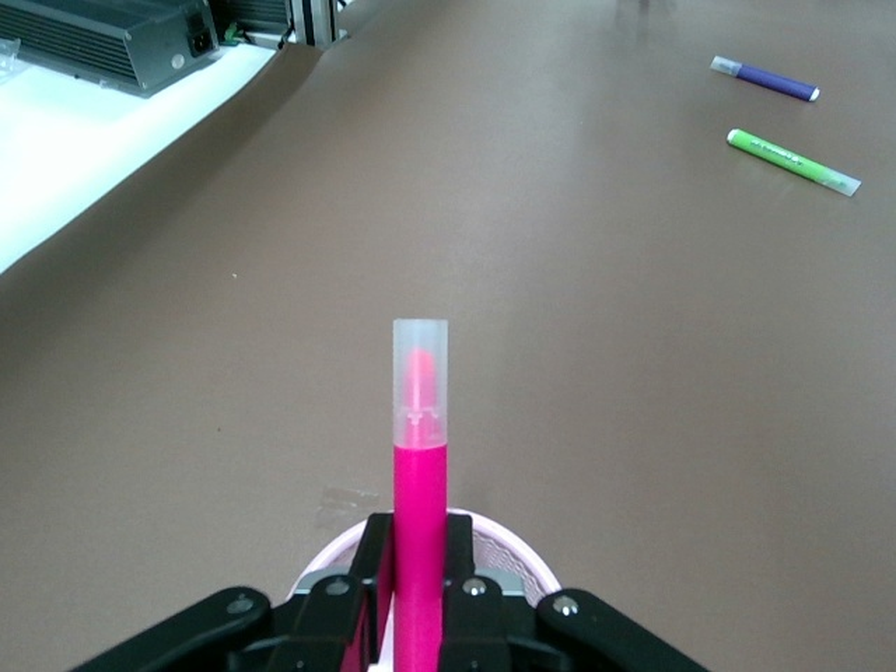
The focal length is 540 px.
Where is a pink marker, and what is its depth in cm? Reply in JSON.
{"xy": [417, 339], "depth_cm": 14.9}
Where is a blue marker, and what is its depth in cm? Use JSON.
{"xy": [807, 91], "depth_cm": 64.9}
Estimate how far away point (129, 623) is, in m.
0.238
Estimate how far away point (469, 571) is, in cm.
12.8
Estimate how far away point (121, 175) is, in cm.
44.9
